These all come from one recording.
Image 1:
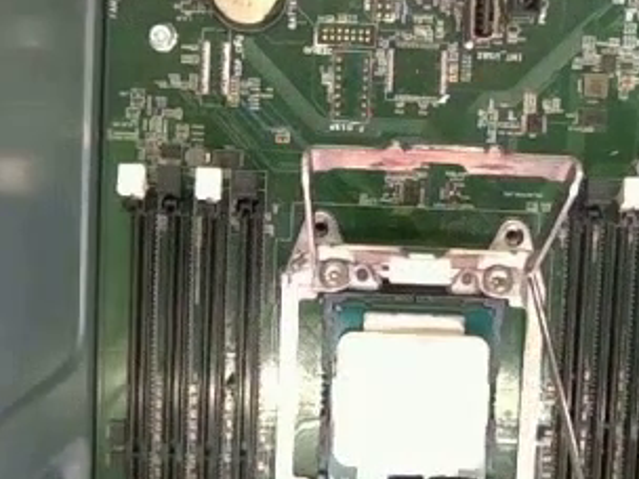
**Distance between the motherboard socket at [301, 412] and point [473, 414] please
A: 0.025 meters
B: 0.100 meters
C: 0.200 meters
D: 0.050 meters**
D

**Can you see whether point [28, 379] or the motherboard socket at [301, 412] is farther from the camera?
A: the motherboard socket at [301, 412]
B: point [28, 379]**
A

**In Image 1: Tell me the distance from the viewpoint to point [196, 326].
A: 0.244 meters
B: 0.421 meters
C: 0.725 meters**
A

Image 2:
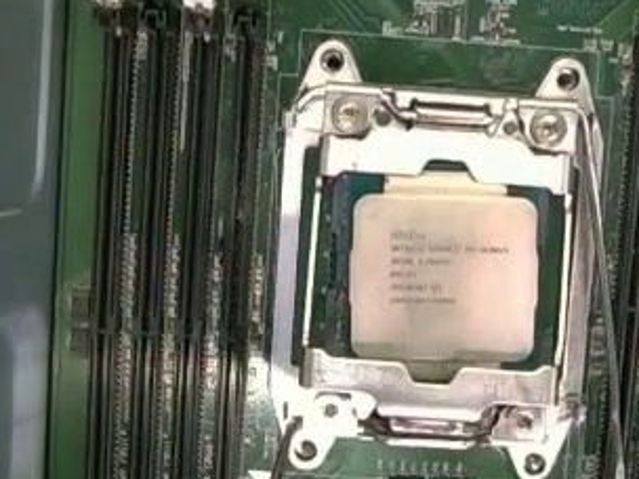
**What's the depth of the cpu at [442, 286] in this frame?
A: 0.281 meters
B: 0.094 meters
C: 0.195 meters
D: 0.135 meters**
C

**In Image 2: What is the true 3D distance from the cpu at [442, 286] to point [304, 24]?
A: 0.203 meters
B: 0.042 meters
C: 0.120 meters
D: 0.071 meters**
D

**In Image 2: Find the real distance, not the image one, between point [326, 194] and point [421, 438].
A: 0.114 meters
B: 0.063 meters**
B

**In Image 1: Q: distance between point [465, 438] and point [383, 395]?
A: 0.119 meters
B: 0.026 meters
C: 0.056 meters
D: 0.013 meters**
B

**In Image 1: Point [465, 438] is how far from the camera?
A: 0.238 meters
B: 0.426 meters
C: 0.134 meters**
A

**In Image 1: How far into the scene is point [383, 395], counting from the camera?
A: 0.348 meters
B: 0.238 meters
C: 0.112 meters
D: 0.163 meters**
B

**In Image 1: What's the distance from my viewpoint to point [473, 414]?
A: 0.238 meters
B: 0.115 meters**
A

